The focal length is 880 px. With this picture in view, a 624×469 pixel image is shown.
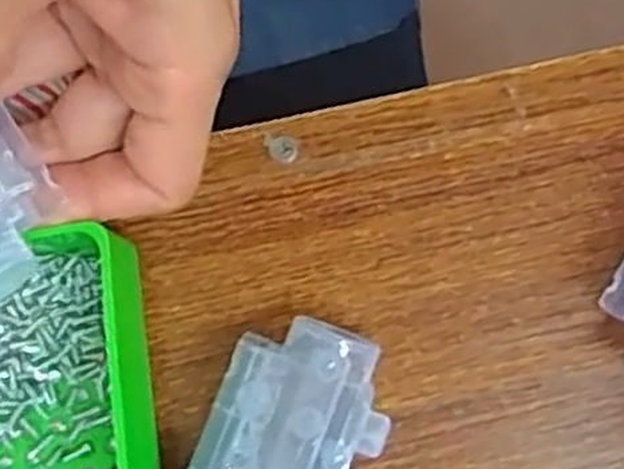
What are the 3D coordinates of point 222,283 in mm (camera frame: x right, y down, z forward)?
(-25, 14, 258)

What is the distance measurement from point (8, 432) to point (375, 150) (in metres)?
0.125

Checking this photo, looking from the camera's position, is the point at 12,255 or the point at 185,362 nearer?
the point at 12,255

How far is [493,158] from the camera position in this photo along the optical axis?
0.253 meters

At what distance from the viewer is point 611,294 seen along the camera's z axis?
0.241m

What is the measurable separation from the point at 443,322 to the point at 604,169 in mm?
65

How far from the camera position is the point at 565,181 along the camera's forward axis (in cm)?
25.2

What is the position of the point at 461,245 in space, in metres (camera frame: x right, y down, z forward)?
(0.043, 0.003, 0.253)

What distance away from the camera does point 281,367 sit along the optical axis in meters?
0.227

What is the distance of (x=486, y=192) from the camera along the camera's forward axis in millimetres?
253

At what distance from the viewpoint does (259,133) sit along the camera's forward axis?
26.2 centimetres

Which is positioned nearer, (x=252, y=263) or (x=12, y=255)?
(x=12, y=255)

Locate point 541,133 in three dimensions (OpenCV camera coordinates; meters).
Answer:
(0.067, -0.029, 0.252)

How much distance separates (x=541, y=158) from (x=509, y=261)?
0.032m

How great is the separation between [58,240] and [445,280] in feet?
0.346

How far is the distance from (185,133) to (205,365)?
74 mm

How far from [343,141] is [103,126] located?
69mm

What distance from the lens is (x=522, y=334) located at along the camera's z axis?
0.249 m

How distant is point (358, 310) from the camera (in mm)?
254

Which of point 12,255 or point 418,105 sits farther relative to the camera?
point 418,105

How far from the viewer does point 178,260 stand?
26.0 cm
